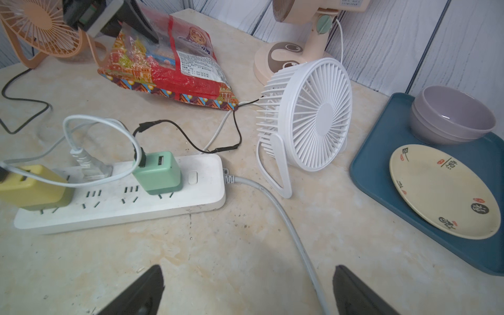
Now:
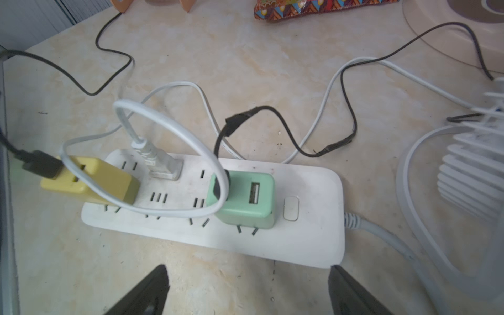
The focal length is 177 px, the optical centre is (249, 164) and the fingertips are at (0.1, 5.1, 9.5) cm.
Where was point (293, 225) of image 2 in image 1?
[195, 186]
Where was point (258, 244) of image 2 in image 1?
[174, 201]
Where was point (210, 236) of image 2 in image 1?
[140, 206]
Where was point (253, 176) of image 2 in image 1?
[160, 153]
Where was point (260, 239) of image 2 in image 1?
[175, 198]
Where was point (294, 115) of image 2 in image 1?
[194, 130]
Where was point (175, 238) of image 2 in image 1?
[112, 215]
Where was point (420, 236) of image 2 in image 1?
[268, 180]
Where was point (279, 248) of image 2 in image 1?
[187, 199]
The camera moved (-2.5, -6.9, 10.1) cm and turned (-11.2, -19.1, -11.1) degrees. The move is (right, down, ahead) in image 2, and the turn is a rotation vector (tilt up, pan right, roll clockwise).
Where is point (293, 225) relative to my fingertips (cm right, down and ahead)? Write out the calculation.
In image 1: (195, 186)
Lens distortion: small
With the camera's turn undone = (195, 186) rotated by (11.2, 19.1, 11.1) degrees = (256, 146)
Shift in y = 146 - 225 = -79 px
Pixels from centre = 146 - 164 = -18 px
Depth = (focal length * move down - pixels from centre * move ahead) / shift = (177 * (-6.9) - (-18) * 10.1) / (-79) = (-1221.3 - (-181.8)) / (-79) = -1039.5 / (-79) = 13.2 cm
Right of the camera: about 3.3 cm
Down from the camera: about 4.2 cm
Offset = (right, down, depth) - fingertips = (3.3, 4.2, 13.2) - (0.1, 5.1, 9.5) = (3.2, -0.9, 3.7) cm
If I closed now, would that point be between the fingertips? no
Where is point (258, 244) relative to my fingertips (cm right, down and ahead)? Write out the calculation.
In image 1: (174, 201)
Lens distortion: small
With the camera's turn undone = (174, 201) rotated by (11.2, 19.1, 11.1) degrees = (236, 156)
Shift in y = 156 - 244 = -88 px
Pixels from centre = 156 - 164 = -8 px
Depth = (focal length * move down - pixels from centre * move ahead) / shift = (177 * (-6.9) - (-8) * 10.1) / (-88) = (-1221.3 - (-80.8)) / (-88) = -1140.5 / (-88) = 13.0 cm
Right of the camera: about 0.7 cm
Down from the camera: about 5.5 cm
Offset = (right, down, depth) - fingertips = (0.7, 5.5, 13.0) - (0.1, 5.1, 9.5) = (0.6, 0.4, 3.5) cm
If I closed now, would that point be between the fingertips? no
